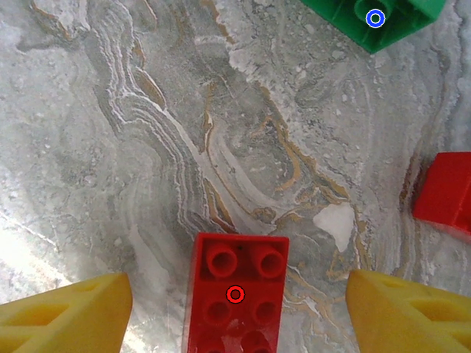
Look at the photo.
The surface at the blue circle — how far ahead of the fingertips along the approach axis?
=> Around 5cm.
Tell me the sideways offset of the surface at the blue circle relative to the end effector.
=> Right 5cm.
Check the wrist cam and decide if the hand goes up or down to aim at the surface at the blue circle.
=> Up.
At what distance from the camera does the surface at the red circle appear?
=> Around 10cm.
